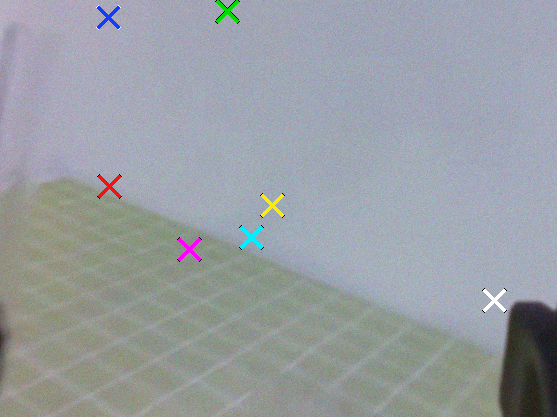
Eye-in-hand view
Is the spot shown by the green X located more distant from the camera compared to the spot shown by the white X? yes
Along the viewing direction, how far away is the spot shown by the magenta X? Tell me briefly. I'd estimate 35.7 inches.
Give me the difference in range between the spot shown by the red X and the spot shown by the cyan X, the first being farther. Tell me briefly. It's 5.7 inches deeper.
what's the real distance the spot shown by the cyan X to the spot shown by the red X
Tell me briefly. Looks like 10.7 inches.
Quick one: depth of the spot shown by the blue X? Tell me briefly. 38.6 inches.
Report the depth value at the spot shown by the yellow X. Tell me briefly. That's 35.0 inches.
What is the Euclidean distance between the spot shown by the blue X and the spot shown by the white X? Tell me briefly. Estimated: 24.9 inches.
